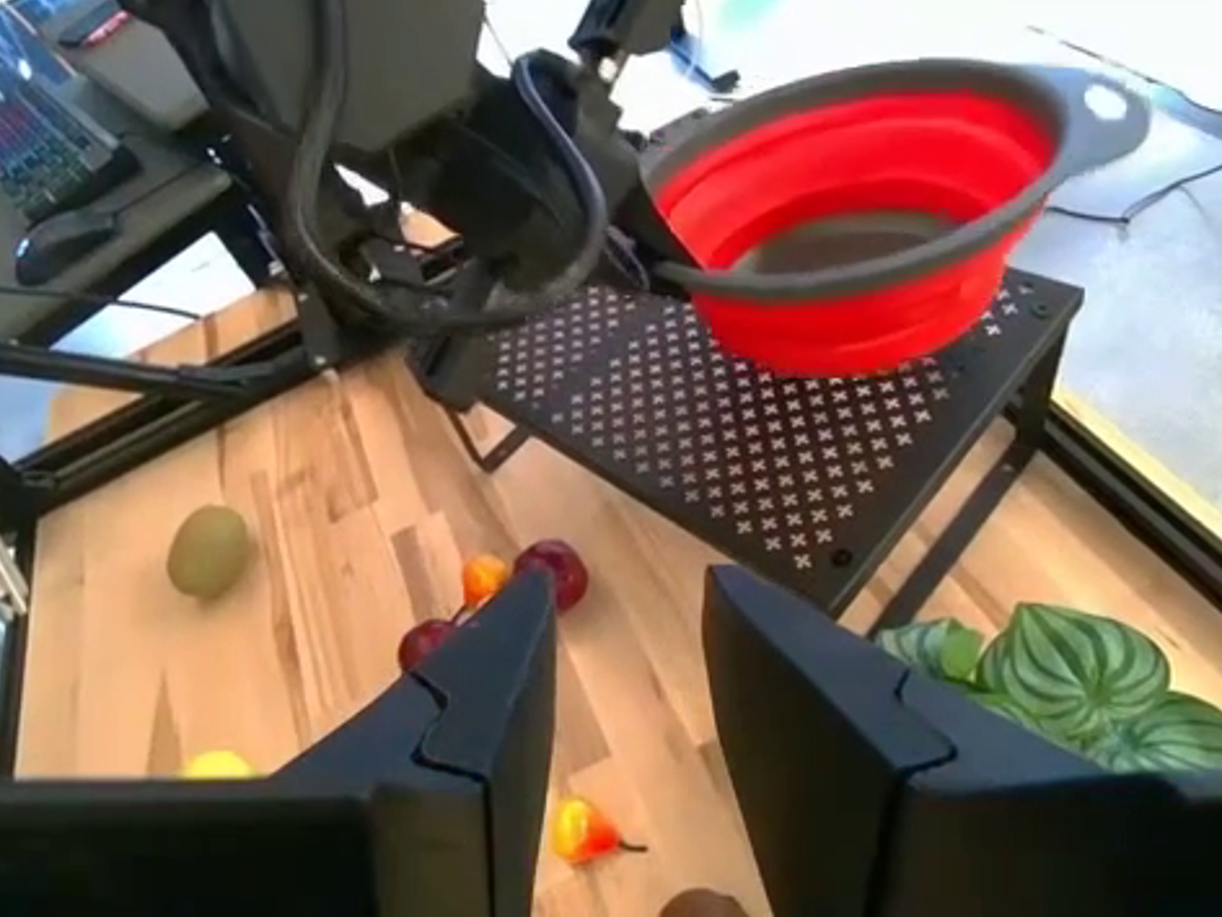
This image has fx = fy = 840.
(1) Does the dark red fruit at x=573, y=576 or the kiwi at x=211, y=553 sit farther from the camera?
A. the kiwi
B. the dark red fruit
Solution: A
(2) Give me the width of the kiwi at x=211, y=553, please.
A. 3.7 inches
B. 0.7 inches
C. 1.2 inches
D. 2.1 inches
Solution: D
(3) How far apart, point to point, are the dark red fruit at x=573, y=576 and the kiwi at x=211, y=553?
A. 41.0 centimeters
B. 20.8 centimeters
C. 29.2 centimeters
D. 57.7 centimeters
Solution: C
